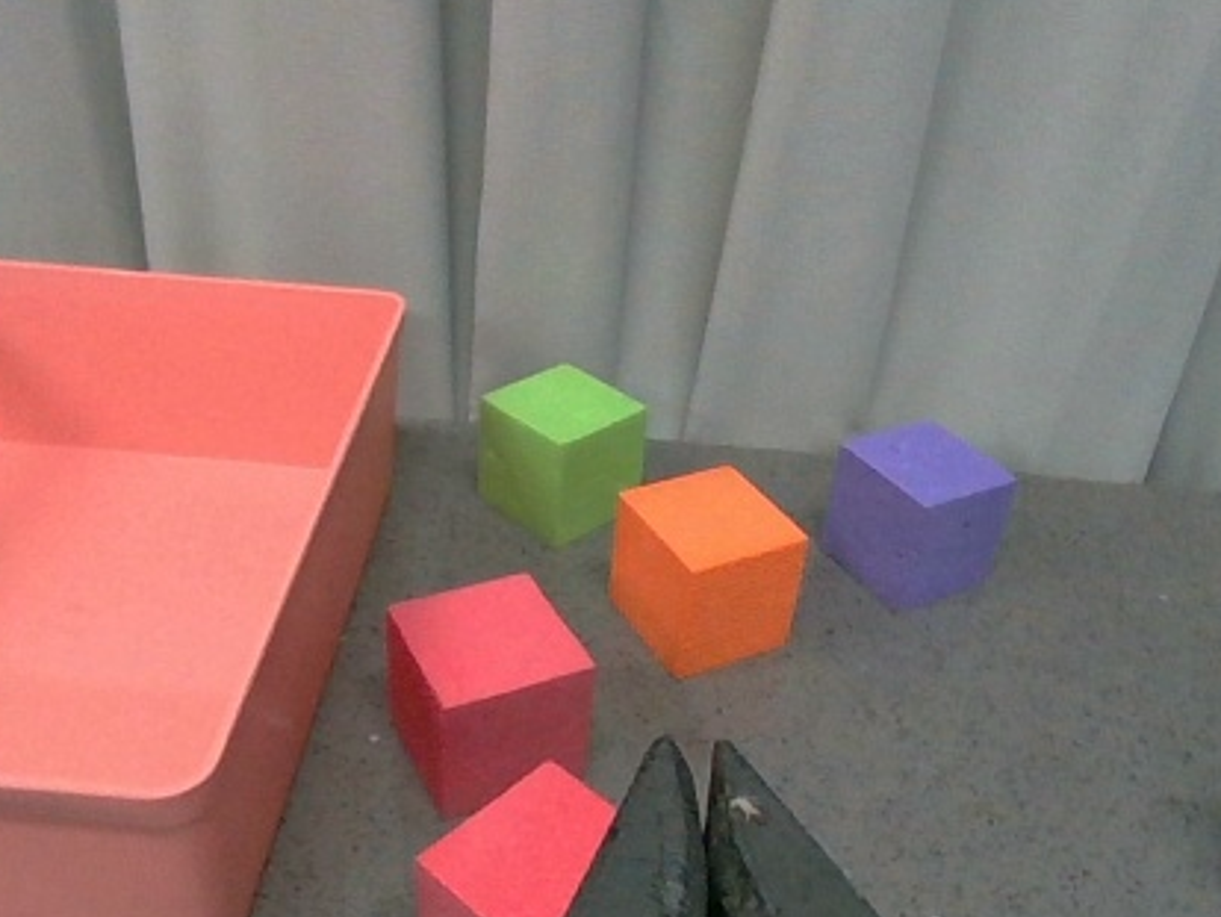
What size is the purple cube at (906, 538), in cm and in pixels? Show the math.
Actual span ≈ 9.2 cm
Edges: (887, 599), (942, 427)
Span in the image = √((942 - 887)² + (599 - 427)²) = 181 px
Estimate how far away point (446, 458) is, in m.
0.65
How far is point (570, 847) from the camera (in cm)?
35.9
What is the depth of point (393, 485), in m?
0.62
